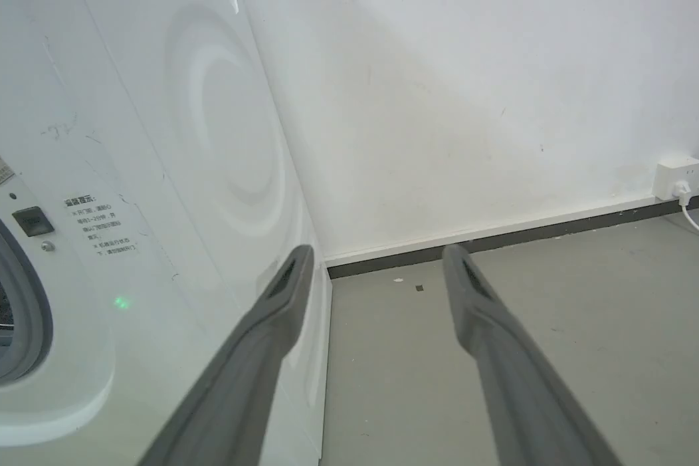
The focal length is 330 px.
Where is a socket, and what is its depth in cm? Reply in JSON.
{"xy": [676, 168], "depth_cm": 75.2}
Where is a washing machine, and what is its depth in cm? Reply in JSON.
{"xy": [130, 221], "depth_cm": 22.4}
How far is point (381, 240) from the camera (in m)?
0.842
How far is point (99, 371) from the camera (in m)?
0.326
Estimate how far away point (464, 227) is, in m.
0.833
